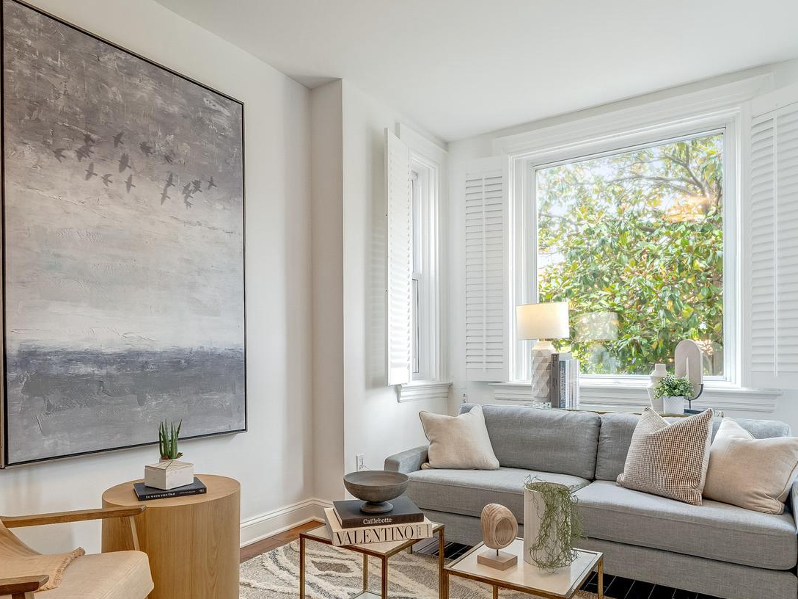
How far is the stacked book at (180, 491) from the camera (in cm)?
227.7
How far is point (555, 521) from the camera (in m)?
1.848
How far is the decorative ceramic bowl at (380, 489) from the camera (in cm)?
215.6
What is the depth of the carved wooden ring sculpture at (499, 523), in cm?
190.9
